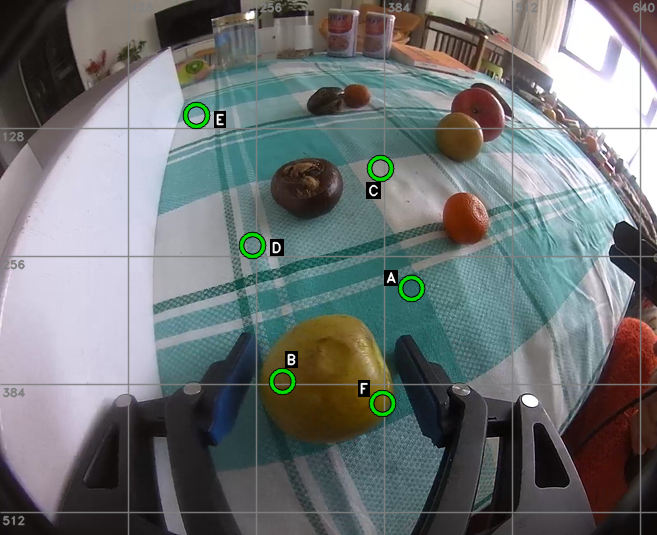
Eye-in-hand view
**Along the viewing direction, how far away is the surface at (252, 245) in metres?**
0.148 m

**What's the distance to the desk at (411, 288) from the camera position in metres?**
0.136 m

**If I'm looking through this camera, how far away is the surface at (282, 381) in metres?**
0.085 m

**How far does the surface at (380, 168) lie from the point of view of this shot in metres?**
0.187 m

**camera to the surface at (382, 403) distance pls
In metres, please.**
0.084 m

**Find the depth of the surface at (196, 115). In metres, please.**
0.244 m

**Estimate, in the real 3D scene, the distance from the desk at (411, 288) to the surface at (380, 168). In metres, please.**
0.105 m

